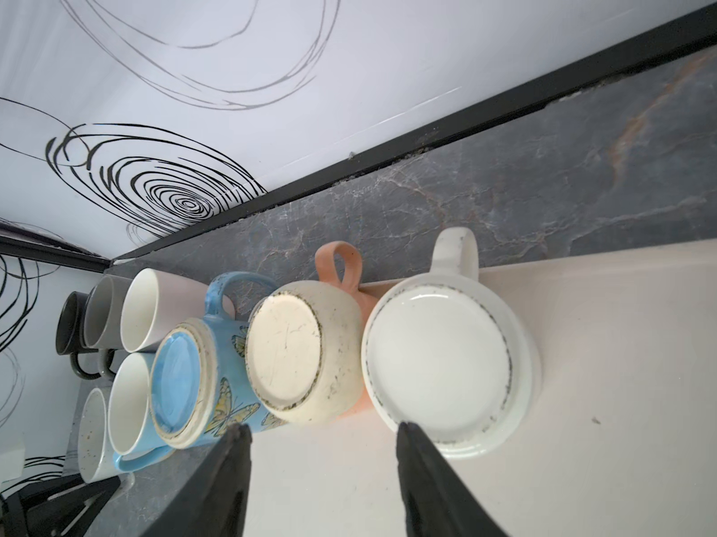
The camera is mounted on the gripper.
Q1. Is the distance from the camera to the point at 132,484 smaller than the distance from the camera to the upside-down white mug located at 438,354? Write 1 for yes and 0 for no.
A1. 0

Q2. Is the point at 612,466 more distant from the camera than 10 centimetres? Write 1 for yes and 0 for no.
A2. 1

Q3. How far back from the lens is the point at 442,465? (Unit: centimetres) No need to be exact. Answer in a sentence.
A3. The point at 442,465 has a depth from the camera of 8 centimetres.

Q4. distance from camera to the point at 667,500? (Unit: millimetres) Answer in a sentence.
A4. The point at 667,500 appears at a camera distance of 162 millimetres.

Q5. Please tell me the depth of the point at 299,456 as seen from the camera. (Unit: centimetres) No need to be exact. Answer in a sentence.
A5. The estimated depth of the point at 299,456 from the camera is 27 centimetres.

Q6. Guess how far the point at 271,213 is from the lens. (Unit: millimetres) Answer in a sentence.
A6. The point at 271,213 has a depth from the camera of 363 millimetres.

